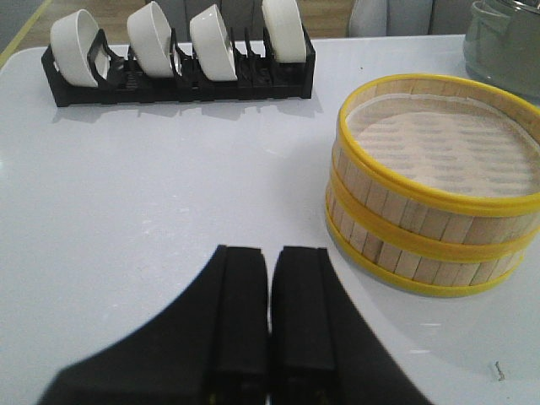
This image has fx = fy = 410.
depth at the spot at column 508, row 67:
673 millimetres
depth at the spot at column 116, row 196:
507 millimetres
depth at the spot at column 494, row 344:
378 millimetres
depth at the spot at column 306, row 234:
470 millimetres
